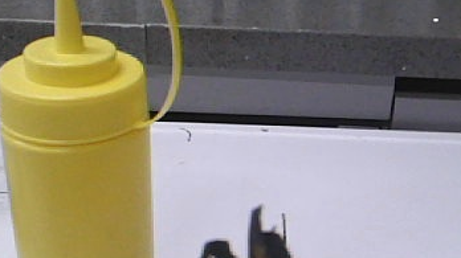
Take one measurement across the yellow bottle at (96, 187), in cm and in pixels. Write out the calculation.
Real span ≈ 5.8 cm
Opposite edges: (11, 199), (150, 181)
Apparent span = √((150 − 11)² + (199 − 181)²) = 140 px
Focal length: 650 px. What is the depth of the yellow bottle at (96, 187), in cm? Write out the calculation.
Depth = focal length × real span / apparent span = 650 × 5.8 / 140 = 26.9 cm
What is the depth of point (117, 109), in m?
0.261
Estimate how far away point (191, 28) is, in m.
0.567
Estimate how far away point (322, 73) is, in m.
0.586
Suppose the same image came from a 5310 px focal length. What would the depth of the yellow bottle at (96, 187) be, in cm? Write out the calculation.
Depth = focal length × real span / apparent span = 5310 × 5.8 / 140 = 220.0 cm
